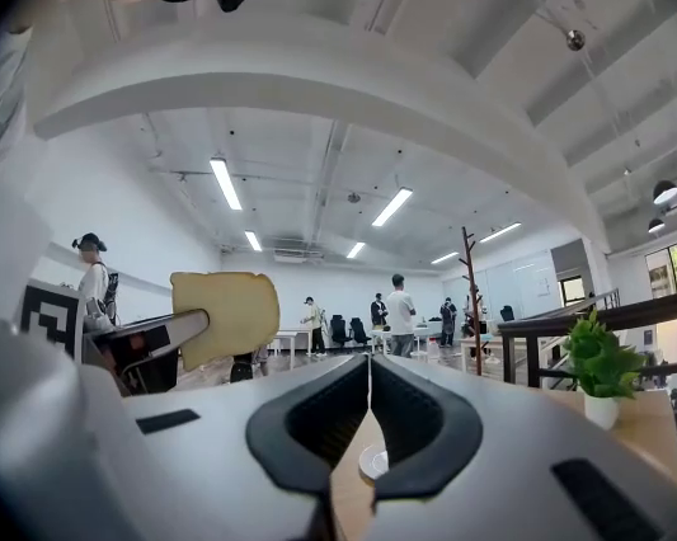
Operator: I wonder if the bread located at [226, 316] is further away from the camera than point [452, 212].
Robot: No.
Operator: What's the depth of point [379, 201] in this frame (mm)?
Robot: 4102 millimeters or so.
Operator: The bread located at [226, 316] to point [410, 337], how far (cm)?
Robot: I'd say 295.3 centimeters.
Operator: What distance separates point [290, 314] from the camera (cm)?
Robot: 595.8 centimeters.
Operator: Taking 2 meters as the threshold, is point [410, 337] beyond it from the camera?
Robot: Yes.
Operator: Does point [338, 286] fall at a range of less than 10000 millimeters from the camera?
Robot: Yes.
